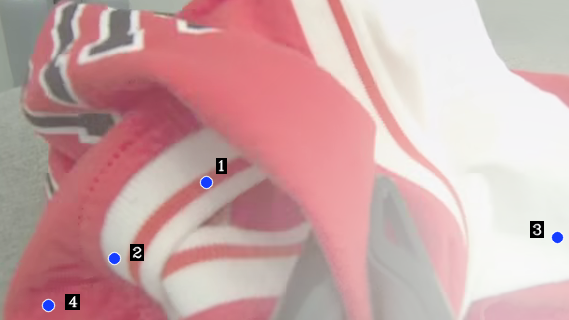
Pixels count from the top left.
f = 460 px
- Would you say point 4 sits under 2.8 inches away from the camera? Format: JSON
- {"estimate": false}
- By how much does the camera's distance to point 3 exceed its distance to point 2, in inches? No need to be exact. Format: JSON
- {"estimate_in": 1}
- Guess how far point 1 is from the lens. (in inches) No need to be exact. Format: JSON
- {"estimate_in": 4}
